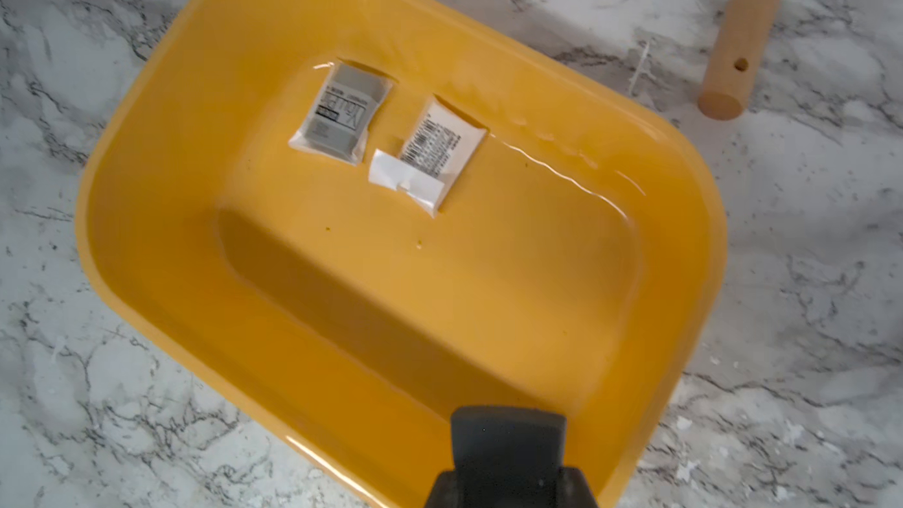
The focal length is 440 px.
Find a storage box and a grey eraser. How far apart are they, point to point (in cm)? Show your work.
Storage box: pixel (155, 240), depth ≈ 20.1 cm
Grey eraser: pixel (508, 444), depth ≈ 9.1 cm
Offset in the image plane ≈ 16.5 cm
Depth offset = 20.1 - 9.1 = 11.0 cm
Straight-line distance = sqrt(offset in the image plane^2 + depth offset^2) = sqrt(16.5^2 + 11.0^2) = 19.8 cm
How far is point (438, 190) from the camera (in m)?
0.217
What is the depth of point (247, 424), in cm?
22.8
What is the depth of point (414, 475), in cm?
17.0
